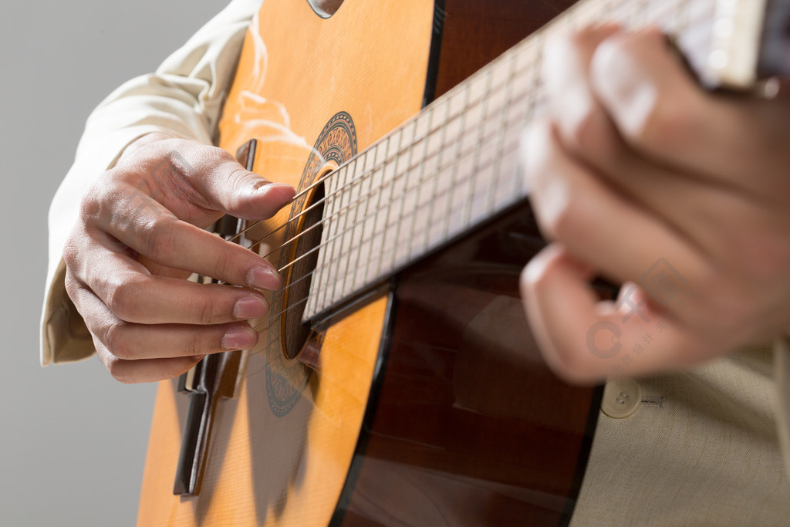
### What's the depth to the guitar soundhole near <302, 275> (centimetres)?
43.1 centimetres

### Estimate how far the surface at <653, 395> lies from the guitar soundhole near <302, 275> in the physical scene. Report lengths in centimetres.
17.1 centimetres

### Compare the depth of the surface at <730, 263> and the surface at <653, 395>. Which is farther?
the surface at <653, 395>

